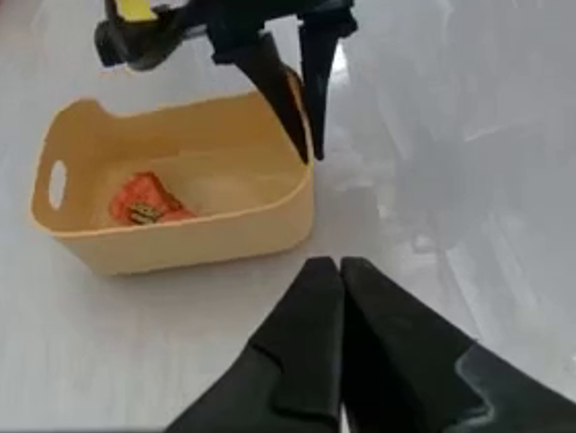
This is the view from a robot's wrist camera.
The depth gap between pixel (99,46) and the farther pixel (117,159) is nine centimetres.
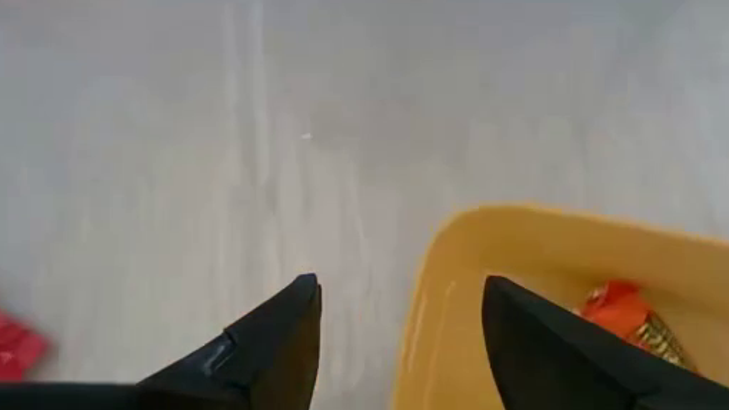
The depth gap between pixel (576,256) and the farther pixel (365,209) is five centimetres.
